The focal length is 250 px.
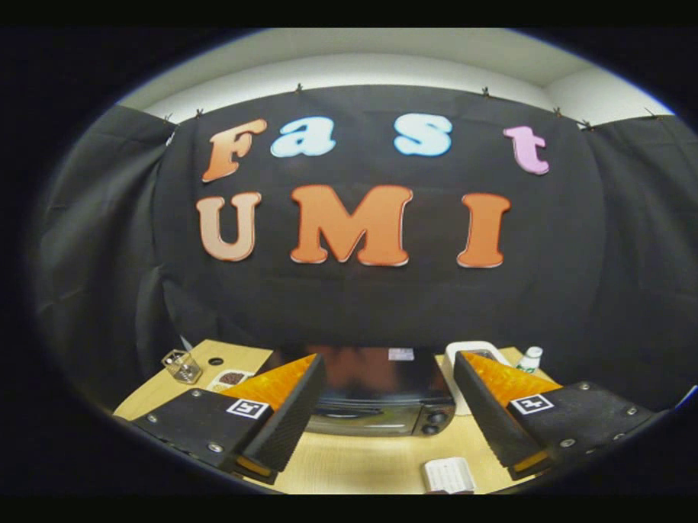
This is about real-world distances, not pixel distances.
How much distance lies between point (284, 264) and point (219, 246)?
27.1cm

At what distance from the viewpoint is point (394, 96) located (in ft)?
2.031

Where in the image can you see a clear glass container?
[181, 366]

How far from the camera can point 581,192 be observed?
56.2cm

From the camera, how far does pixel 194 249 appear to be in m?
0.831

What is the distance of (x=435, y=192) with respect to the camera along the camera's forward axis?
658 millimetres

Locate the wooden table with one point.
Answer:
(367, 460)

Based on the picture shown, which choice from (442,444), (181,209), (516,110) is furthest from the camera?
(181,209)

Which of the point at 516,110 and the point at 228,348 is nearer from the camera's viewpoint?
the point at 516,110

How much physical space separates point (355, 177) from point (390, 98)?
0.335m

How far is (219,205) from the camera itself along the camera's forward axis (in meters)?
0.774

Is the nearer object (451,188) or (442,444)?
(442,444)

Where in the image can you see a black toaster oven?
[382, 395]

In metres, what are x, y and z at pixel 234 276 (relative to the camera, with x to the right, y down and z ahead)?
(-0.408, 0.055, 0.820)

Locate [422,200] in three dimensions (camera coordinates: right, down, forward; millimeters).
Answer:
(205, -200, 668)

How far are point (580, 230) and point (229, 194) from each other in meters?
1.235

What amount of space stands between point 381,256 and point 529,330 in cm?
62.0

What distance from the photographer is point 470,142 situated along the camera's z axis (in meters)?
0.611

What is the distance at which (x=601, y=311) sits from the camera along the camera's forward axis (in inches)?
21.45

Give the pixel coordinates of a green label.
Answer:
[529, 359]

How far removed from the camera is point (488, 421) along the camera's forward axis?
0.075 m
